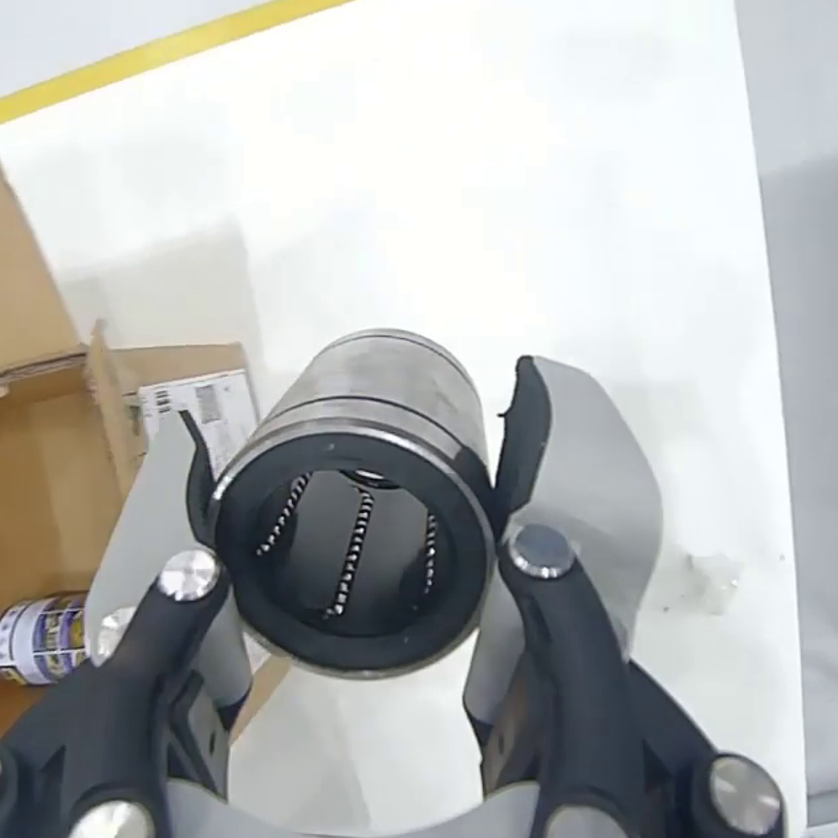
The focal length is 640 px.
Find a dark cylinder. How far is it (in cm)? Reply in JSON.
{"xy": [353, 516], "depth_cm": 12.7}
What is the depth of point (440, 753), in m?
0.45
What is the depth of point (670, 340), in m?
0.38
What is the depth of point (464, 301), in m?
0.41
